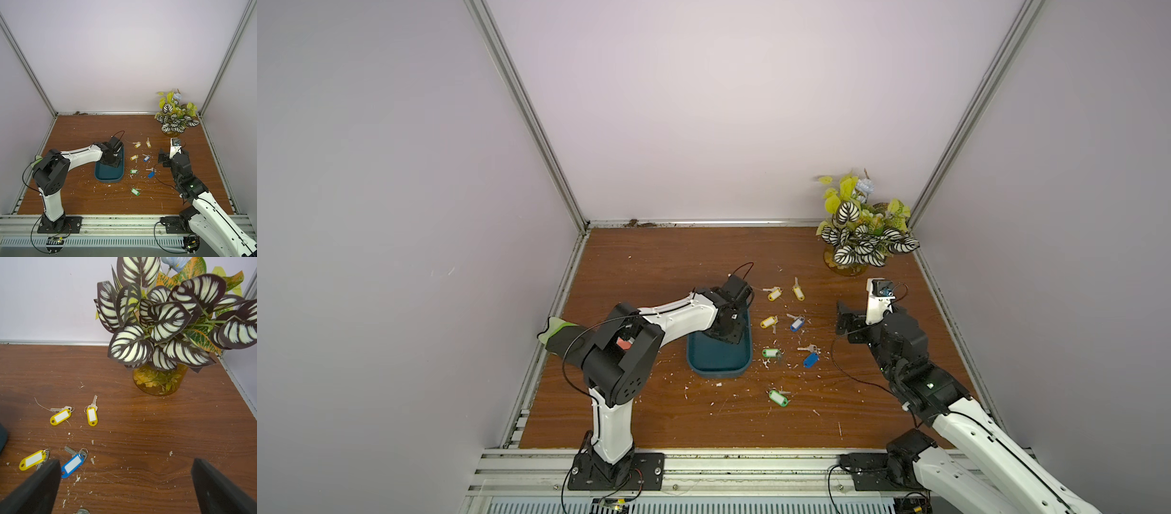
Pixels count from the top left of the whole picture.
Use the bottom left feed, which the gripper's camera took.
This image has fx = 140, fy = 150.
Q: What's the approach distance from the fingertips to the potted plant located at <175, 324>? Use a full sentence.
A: The axial distance from the jaws to the potted plant located at <175, 324> is 12.4cm.
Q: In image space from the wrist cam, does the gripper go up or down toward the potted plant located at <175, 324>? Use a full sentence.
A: To line up on the potted plant located at <175, 324>, the camera view shows the gripper should go up.
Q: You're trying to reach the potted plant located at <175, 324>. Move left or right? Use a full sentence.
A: For alignment with the potted plant located at <175, 324>, the direction of travel is right.
